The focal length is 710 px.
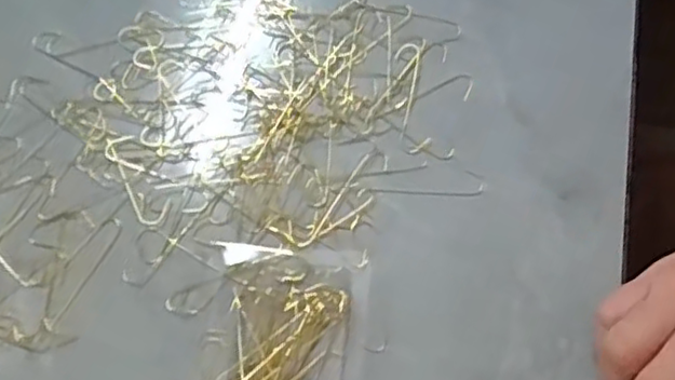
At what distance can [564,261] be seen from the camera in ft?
1.07

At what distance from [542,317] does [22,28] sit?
0.32 meters

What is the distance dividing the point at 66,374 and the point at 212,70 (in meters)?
0.16

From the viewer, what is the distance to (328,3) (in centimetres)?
40.0

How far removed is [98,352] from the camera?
35.0 centimetres

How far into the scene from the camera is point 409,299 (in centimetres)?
33.2

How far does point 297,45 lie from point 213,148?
72 millimetres

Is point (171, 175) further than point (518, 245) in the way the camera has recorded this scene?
Yes

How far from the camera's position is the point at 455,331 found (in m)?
0.33

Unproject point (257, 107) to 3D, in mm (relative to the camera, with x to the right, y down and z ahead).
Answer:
(-41, -44, 382)

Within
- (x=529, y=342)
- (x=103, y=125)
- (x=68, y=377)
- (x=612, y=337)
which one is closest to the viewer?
(x=612, y=337)

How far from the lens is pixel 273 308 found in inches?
13.18

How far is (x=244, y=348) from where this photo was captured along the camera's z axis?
0.33m

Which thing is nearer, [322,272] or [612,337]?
[612,337]

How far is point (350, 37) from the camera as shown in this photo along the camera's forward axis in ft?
1.27

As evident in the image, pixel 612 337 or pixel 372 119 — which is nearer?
pixel 612 337

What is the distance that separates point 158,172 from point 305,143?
74mm

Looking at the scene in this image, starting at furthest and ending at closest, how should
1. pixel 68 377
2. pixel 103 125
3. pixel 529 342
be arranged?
1. pixel 103 125
2. pixel 68 377
3. pixel 529 342

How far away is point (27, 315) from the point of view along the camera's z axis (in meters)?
0.36

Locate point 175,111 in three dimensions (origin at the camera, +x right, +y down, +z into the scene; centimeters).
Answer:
(-8.3, -4.1, 38.8)

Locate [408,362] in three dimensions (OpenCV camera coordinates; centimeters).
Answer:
(3.3, 7.8, 32.3)

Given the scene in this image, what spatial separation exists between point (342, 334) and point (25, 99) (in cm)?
21.5

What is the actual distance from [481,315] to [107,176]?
19.9 centimetres
